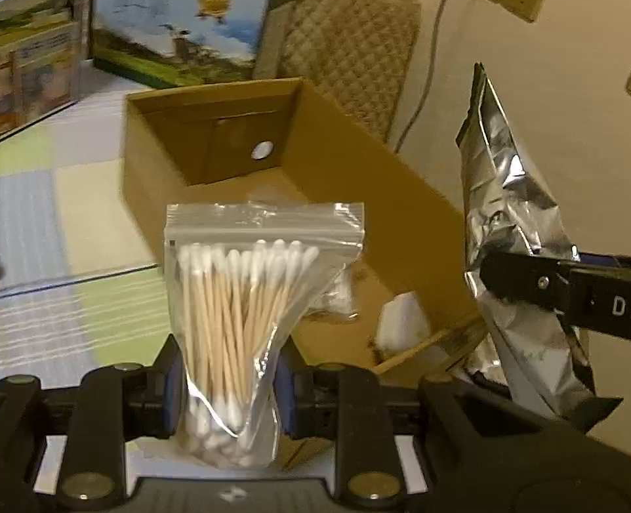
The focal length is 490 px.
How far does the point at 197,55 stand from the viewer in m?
0.620

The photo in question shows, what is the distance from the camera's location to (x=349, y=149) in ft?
1.665

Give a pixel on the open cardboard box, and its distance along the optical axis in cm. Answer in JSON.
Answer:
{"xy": [404, 180], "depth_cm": 46.1}

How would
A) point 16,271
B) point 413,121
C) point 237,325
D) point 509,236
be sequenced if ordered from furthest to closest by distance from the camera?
1. point 413,121
2. point 16,271
3. point 509,236
4. point 237,325

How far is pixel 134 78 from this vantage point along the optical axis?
26.52 inches

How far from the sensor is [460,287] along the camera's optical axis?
43.8 centimetres

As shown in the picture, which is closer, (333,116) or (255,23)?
(333,116)

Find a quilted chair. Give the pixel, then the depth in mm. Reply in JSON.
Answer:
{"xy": [351, 35], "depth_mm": 883}

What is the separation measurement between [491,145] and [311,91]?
1.122ft

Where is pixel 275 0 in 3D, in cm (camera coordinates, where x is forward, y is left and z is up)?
(57.7, 4.2, 33.2)

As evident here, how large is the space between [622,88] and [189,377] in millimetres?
815

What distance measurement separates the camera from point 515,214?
21.3 cm

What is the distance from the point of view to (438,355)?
0.347m

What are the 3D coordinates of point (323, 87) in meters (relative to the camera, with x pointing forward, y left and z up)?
(0.930, -0.022, 0.331)

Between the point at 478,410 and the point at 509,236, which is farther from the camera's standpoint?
the point at 509,236

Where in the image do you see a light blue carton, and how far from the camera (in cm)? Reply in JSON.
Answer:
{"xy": [187, 16], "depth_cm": 58.8}

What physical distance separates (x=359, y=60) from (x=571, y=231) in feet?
1.728

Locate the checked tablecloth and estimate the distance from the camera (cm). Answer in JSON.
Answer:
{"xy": [50, 232], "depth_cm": 43.7}

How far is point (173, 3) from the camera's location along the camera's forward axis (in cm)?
57.9

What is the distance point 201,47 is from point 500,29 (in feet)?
1.876

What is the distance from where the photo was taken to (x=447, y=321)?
46.1 centimetres
